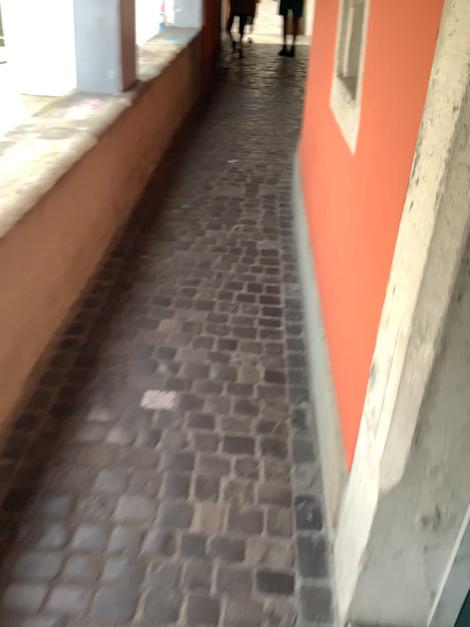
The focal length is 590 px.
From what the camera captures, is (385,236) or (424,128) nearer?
(424,128)

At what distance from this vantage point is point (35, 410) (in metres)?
2.02

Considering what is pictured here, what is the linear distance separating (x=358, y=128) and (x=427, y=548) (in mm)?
1085

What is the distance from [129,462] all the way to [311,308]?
0.92 metres

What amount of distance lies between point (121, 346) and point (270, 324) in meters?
0.64

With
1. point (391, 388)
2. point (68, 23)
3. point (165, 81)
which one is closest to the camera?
point (391, 388)

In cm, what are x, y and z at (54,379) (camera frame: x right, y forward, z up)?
(-66, 217, -24)

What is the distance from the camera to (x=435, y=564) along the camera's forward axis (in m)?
1.29

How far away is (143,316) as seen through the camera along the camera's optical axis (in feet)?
8.36

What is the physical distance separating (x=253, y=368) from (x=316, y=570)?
859 mm

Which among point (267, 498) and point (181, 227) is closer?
point (267, 498)

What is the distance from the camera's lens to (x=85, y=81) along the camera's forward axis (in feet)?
11.1

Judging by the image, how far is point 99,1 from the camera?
3213 millimetres

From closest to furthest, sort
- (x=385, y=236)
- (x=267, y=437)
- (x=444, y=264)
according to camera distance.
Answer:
(x=444, y=264)
(x=385, y=236)
(x=267, y=437)

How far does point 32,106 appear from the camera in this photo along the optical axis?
3068 mm

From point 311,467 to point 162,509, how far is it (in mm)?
469

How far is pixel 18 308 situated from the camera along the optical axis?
6.45 feet

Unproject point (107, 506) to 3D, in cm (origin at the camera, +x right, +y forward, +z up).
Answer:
(-36, 169, -55)

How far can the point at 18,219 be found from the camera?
195 cm

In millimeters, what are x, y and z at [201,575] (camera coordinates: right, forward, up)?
(-86, 1524, -668)

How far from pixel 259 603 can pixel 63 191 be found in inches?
64.1

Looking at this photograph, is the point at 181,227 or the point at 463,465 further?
the point at 181,227

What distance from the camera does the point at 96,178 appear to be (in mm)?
2792
